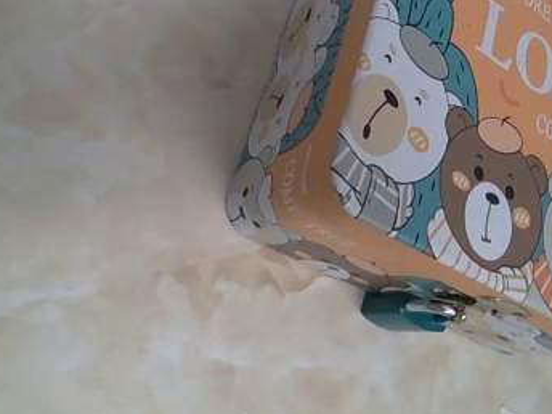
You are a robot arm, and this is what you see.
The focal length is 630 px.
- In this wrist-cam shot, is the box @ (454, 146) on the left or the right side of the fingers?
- Right.
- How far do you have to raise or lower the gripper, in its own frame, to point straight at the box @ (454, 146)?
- 1 in down.
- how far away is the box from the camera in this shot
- Around 8 in.
